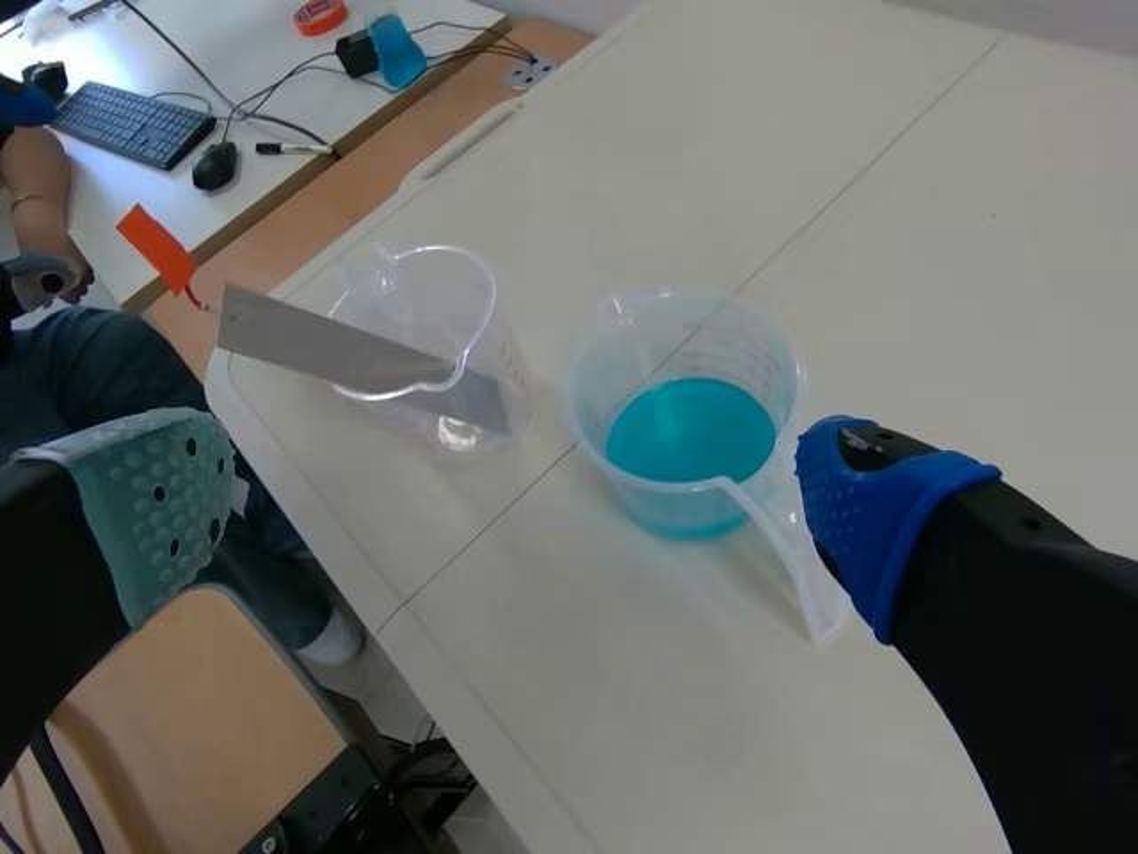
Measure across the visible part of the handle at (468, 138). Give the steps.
Actual size ≈ 12.4 cm
Opposite edges: (400, 190), (519, 100)
Size in pixels = √((519 - 400)² + (190 - 100)²) = 149 px
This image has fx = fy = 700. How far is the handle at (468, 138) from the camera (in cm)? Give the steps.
Depth = focal length × actual size / size in pixels = 700 × 12.4 / 149 = 58.3 cm
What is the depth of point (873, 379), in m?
0.354
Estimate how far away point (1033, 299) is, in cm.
35.5
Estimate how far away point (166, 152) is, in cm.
105.9
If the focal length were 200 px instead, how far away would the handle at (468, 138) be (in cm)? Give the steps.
Depth = focal length × actual size / size in pixels = 200 × 12.4 / 149 = 16.6 cm
